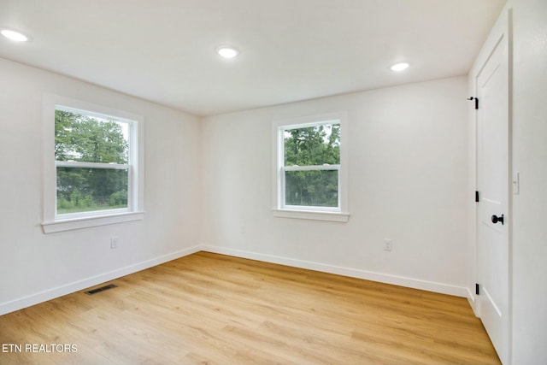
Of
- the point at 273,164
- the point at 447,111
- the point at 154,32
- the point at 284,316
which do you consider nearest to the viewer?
the point at 154,32

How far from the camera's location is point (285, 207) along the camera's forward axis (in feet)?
12.9

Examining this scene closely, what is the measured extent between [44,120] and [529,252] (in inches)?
156

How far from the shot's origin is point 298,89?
318 cm

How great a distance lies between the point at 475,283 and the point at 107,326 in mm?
3241

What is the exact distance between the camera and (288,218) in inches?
149

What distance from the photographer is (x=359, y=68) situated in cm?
259

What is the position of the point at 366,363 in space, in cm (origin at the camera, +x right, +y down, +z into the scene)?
(62, 121, 174)

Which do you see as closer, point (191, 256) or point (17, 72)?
point (17, 72)

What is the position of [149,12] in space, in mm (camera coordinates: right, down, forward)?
(-821, -1123, 1724)

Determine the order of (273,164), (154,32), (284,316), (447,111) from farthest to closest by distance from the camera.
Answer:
(273,164) > (447,111) > (284,316) > (154,32)

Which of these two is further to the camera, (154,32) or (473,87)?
(473,87)

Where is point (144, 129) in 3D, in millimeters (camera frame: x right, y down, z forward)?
(-1794, -739, 3641)

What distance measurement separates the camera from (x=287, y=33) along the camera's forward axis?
1.97 metres

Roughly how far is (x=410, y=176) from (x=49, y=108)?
12.9 feet

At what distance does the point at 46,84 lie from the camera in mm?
2652

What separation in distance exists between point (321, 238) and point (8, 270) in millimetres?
3294

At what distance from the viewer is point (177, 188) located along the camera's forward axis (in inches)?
164

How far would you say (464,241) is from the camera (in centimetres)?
275

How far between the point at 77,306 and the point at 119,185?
59.1 inches

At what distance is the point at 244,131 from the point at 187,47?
203 centimetres

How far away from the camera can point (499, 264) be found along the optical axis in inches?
69.8

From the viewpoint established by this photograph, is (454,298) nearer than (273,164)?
Yes
